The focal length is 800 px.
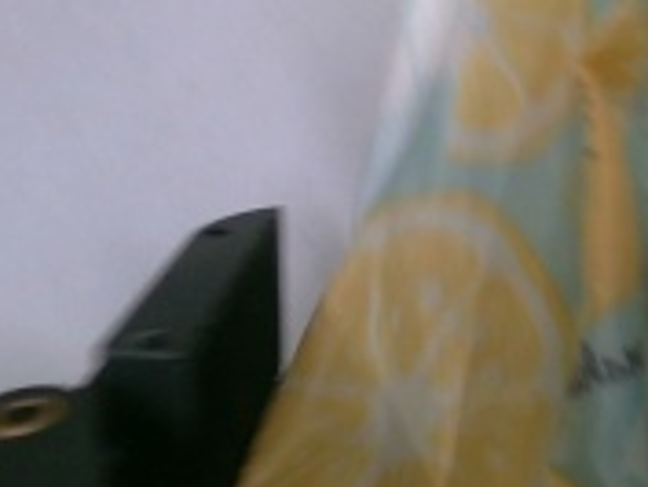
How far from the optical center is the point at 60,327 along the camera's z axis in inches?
4.30

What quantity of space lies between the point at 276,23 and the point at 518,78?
0.057 m

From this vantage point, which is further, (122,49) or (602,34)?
(122,49)

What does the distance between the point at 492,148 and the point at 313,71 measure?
4.9cm

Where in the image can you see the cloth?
(503, 371)

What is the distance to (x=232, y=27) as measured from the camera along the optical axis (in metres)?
0.141

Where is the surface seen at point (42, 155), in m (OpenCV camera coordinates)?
(-0.046, -0.015, 0.137)

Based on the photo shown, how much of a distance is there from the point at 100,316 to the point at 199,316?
0.039m

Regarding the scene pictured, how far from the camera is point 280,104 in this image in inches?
5.29

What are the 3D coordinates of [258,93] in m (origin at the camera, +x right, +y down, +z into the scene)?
(-0.011, -0.025, 0.136)

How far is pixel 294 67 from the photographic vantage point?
0.136 metres

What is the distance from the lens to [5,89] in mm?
143

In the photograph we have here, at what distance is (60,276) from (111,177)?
0.018 metres

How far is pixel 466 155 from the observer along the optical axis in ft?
0.316

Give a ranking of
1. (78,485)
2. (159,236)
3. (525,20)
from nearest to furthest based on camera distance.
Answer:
(78,485), (525,20), (159,236)

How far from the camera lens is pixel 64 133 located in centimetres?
13.8

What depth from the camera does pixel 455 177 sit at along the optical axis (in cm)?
9.6

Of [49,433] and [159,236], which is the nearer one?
[49,433]
